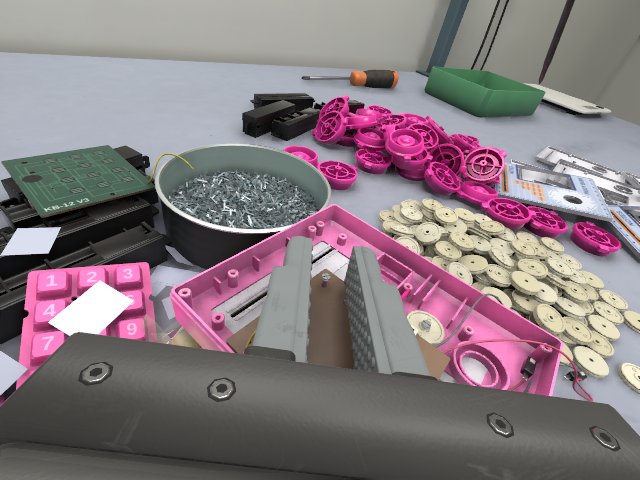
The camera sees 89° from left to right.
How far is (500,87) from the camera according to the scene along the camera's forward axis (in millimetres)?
736

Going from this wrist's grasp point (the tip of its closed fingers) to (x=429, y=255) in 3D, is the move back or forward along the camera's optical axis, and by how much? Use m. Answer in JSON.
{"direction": "forward", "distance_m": 0.087}

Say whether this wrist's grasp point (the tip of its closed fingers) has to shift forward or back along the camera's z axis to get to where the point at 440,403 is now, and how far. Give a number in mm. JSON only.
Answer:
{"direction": "back", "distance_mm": 91}

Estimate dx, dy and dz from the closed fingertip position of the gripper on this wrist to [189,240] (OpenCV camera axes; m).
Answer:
(-0.079, -0.009, 0.034)

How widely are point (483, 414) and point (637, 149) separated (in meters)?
0.846

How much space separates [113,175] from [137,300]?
0.352ft

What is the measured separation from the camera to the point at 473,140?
44.5 centimetres

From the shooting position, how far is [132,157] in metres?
0.240

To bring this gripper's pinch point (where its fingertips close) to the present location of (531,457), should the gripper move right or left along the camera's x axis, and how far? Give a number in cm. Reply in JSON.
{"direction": "right", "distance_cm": 3.1}

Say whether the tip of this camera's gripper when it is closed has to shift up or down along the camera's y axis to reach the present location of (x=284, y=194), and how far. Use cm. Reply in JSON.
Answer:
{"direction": "up", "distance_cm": 4.5}

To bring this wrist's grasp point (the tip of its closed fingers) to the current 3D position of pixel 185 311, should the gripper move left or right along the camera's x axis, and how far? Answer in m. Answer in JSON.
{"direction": "left", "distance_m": 0.057}

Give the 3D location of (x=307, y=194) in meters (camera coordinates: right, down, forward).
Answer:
(-0.010, -0.036, 0.255)

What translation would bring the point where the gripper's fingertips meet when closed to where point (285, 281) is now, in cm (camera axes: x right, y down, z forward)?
(-1.6, 0.5, -4.2)

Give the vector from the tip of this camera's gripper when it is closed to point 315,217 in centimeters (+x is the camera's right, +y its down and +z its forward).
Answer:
(-0.7, -2.3, 4.1)

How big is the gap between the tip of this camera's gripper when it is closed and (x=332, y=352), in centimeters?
4.2

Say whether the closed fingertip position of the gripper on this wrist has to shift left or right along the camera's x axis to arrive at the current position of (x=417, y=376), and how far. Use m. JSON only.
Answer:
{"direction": "right", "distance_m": 0.020}

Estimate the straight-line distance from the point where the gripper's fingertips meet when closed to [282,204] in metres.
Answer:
0.098

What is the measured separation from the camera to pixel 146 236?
0.182 m

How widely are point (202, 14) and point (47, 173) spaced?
1.592ft

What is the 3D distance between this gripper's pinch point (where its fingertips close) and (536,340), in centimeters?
10.6
